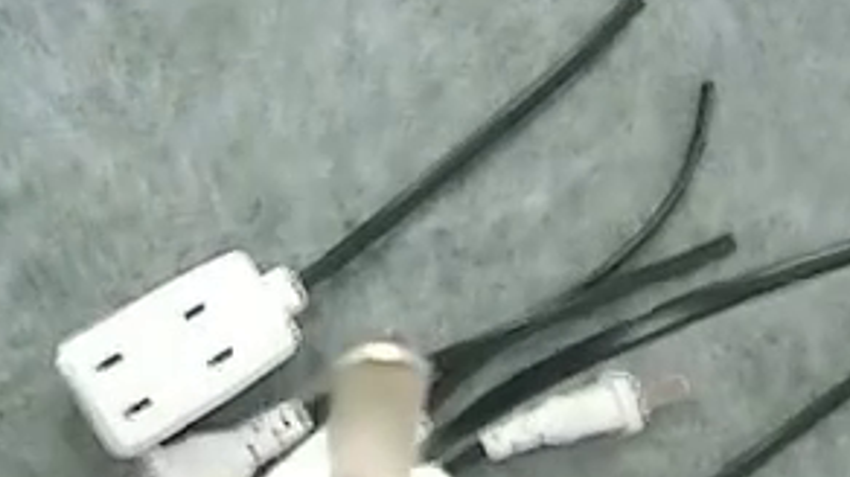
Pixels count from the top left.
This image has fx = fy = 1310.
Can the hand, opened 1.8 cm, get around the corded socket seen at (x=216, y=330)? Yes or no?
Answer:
No.
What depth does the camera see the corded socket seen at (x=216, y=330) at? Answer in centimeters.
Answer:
29.8
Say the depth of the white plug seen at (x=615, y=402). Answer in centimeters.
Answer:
32.1
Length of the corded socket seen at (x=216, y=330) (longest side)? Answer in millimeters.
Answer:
57
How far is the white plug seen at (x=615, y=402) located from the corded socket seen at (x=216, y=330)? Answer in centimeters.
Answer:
9.8
